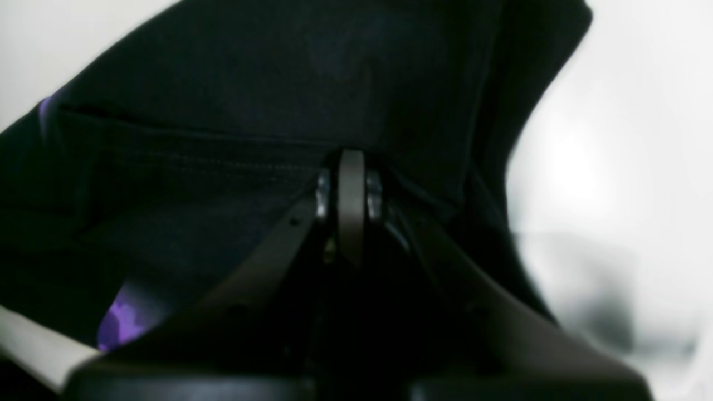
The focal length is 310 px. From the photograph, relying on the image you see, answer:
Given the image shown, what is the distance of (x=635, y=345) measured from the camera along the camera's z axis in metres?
0.092

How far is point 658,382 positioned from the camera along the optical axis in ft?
0.298

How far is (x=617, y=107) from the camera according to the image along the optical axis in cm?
8.4

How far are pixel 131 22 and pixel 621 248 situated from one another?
0.226 metres

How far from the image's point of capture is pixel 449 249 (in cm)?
7.5

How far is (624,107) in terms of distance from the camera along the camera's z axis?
83mm

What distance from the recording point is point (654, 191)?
0.275ft

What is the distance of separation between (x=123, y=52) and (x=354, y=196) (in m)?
0.144

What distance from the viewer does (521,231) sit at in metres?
0.096

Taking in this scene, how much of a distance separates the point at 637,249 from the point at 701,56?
0.172ft

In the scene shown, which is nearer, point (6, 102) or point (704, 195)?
point (704, 195)

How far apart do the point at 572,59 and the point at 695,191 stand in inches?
1.90

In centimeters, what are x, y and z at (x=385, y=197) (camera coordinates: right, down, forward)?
(0.9, -0.1, 9.7)

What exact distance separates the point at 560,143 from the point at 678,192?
0.032m

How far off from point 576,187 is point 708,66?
0.041 meters

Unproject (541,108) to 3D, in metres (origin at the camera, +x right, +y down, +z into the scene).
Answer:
(0.053, -0.027, 0.088)

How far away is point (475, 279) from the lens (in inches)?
2.58

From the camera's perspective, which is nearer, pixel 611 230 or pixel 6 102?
pixel 611 230

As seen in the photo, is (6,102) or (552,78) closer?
(552,78)

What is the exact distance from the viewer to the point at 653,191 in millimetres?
84

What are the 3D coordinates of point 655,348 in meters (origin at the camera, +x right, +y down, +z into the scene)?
(0.089, 0.044, 0.090)
